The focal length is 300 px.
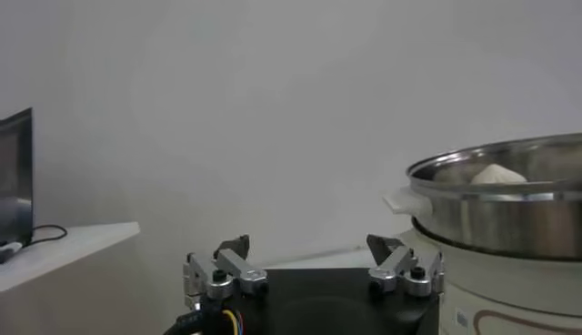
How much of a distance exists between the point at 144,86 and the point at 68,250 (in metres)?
0.40

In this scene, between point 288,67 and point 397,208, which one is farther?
point 288,67

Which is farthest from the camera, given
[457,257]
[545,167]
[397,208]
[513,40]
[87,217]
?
[87,217]

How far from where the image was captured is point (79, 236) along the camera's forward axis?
50.5 centimetres

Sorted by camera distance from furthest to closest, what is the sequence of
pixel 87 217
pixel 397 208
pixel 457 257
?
1. pixel 87 217
2. pixel 397 208
3. pixel 457 257

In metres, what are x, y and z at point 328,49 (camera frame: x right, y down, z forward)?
(0.077, -0.266, 0.659)

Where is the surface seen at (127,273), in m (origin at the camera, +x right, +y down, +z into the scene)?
(-0.426, 0.264, 0.760)

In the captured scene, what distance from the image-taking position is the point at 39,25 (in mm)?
667

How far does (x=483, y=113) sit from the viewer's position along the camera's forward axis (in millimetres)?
674

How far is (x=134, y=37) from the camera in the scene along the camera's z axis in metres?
0.67

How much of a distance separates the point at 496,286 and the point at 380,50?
0.52m

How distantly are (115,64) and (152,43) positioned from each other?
0.10 meters

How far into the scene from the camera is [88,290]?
2.526ft

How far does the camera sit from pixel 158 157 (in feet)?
2.32

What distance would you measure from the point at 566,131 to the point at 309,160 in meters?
0.59

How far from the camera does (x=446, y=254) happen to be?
33.7cm

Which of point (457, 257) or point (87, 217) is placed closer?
point (457, 257)

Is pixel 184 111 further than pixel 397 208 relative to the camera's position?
Yes

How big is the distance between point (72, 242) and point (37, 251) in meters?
0.04

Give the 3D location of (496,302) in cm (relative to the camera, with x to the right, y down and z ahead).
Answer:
(20.6, 13.5, 30.1)

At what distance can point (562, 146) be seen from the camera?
0.44m

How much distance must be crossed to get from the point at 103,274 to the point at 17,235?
0.30 m

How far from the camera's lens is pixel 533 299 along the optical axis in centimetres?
27.7
